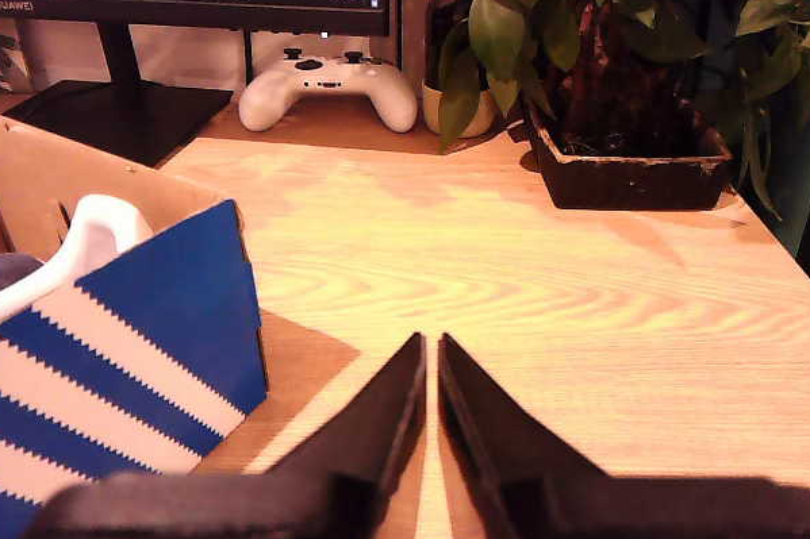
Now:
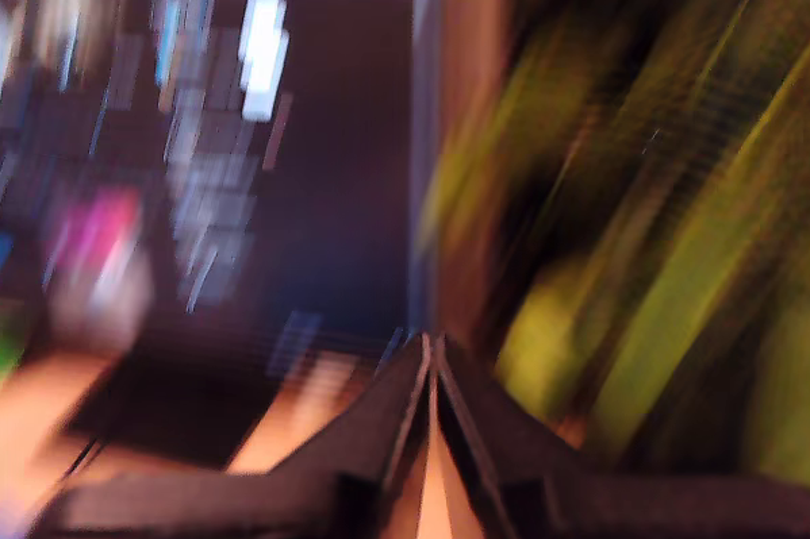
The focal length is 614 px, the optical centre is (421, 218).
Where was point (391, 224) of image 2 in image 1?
out of view
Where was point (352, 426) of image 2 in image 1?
on the gripper
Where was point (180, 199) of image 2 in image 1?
out of view
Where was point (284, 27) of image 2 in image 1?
out of view
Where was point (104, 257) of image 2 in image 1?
out of view
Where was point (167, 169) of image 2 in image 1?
out of view
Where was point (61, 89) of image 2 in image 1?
out of view
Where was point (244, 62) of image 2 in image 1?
out of view
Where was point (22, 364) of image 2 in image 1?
out of view
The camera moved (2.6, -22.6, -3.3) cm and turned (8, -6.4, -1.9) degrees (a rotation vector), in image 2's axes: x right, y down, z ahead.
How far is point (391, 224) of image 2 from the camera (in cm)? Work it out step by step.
Same point in image 1: out of view, so can't triangulate
Depth by eye ≈ 42.5 cm
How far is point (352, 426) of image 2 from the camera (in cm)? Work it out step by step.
Same point in image 1: it moves with the camera, so can't triangulate
Depth by eye ≈ 9.1 cm
